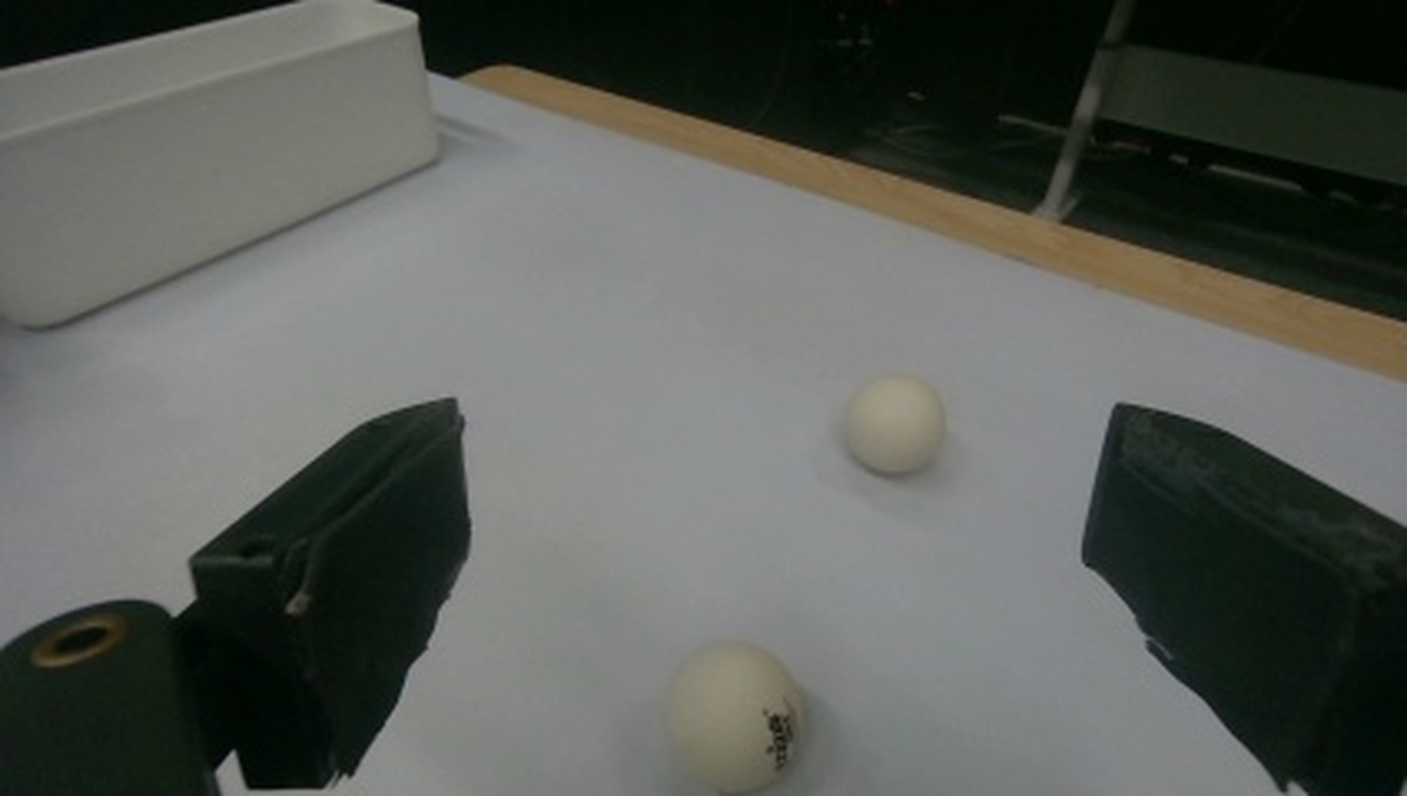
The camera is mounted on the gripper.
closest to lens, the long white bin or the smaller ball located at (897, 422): the smaller ball
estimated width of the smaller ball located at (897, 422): 0.04 m
